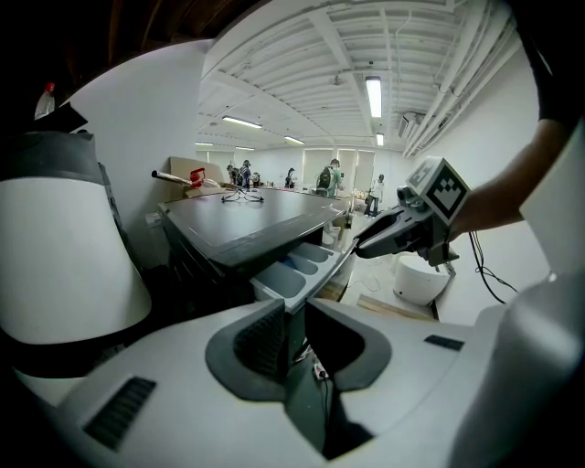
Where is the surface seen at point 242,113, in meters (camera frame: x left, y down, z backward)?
(1.288, -3.129, -2.757)

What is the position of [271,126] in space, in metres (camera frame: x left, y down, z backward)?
(0.660, -3.487, -3.741)

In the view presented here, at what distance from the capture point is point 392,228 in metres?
0.172

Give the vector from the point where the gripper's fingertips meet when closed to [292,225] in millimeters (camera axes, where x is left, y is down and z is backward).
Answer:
(7, -70, -145)

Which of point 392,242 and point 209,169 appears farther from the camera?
point 209,169

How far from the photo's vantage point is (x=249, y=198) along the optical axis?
18.93 inches

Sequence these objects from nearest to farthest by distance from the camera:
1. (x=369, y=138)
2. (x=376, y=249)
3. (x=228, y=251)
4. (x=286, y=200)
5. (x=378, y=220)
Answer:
(x=228, y=251) < (x=376, y=249) < (x=378, y=220) < (x=286, y=200) < (x=369, y=138)

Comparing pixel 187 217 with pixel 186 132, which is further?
pixel 186 132

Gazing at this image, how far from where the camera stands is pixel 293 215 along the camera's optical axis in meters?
0.312

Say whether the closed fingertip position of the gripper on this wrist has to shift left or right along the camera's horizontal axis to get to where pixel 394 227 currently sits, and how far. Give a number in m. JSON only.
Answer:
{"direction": "right", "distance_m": 0.139}

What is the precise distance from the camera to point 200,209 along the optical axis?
0.330 m

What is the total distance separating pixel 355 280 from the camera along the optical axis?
5.781 ft

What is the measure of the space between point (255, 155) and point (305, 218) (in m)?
6.087

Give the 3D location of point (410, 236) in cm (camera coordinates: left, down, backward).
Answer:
(-16.2, 0.3, -15.3)

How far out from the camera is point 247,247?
176mm

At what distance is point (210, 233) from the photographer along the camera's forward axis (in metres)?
0.201

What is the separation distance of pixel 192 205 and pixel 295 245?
0.377 m

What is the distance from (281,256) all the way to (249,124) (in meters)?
4.141

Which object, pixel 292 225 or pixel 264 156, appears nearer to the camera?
pixel 292 225

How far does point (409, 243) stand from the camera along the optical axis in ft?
0.515

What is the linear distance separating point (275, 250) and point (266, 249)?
14 mm

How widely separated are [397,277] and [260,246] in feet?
6.475

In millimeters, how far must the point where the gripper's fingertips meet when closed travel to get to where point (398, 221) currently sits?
179

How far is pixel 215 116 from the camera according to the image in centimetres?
258.4

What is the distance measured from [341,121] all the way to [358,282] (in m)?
3.929

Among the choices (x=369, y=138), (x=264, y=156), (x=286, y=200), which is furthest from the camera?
(x=264, y=156)

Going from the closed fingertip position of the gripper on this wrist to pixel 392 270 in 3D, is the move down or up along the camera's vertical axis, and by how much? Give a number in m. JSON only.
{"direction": "down", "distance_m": 0.528}
